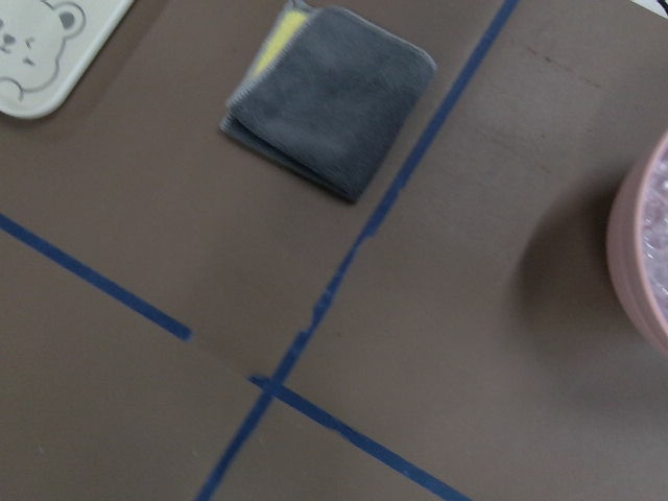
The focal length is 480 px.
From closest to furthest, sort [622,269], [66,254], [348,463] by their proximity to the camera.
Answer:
[622,269] → [348,463] → [66,254]

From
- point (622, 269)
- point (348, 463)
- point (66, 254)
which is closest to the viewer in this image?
point (622, 269)

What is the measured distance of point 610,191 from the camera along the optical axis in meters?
0.36

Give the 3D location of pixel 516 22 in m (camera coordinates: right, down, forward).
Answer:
(0.143, -0.179, 0.381)

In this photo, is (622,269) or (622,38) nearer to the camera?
(622,269)

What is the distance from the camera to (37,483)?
34.2 cm

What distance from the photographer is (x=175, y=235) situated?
362 millimetres

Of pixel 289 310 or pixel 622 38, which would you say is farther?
pixel 622 38

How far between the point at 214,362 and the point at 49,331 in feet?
0.41

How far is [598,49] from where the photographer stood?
1.241 feet

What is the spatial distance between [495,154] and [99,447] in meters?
0.36

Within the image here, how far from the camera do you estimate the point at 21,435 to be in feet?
1.14

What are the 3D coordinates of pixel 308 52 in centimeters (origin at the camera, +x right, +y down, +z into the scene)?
(-2.0, -14.9, 36.5)

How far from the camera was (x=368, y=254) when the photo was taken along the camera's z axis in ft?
1.18

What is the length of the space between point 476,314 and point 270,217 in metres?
0.17

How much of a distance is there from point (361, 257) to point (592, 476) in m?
0.22

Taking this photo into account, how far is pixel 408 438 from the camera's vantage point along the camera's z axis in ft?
1.12

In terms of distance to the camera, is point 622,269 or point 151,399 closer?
point 622,269

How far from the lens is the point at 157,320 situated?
35.4 cm

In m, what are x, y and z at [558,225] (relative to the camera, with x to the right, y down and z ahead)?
(0.167, -0.017, 0.359)

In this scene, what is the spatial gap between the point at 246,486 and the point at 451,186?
263mm

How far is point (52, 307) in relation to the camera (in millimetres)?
357
